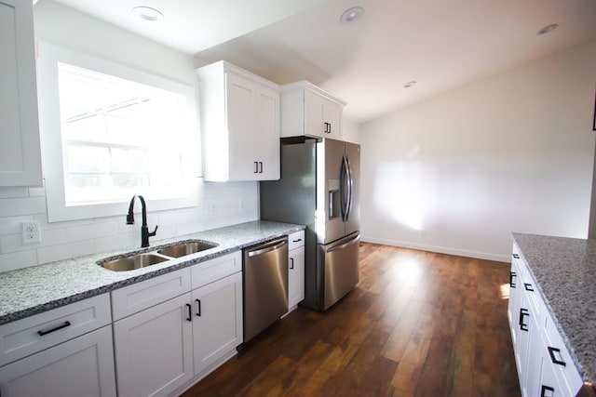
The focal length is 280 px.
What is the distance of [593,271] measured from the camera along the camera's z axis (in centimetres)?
152

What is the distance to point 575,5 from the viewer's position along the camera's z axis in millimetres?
2734

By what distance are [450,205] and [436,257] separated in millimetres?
900

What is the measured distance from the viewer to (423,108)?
191 inches

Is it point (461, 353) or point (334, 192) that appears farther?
point (334, 192)

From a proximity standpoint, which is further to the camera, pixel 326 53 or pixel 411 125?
pixel 411 125

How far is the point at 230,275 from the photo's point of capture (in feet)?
6.62

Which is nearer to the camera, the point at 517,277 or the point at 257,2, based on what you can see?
the point at 257,2

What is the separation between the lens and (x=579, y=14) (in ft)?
9.64

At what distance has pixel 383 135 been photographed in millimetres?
5273

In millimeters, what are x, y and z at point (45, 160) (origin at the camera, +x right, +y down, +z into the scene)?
(-1474, -223, 1623)

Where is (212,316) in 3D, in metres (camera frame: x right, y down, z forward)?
(-0.58, 0.81, 1.90)

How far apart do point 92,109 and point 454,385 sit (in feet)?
10.2

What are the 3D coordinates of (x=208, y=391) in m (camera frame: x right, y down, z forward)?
(-0.58, 1.26, 1.81)

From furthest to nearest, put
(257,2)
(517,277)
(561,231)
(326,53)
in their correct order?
(561,231), (326,53), (517,277), (257,2)

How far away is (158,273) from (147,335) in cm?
34

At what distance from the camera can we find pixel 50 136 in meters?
1.64

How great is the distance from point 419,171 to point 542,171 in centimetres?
167

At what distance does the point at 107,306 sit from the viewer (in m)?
1.34

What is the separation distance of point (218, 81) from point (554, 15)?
3.48 meters

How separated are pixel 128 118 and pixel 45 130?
572 mm

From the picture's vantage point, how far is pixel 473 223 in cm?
459

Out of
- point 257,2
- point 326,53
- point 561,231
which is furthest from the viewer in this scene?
point 561,231
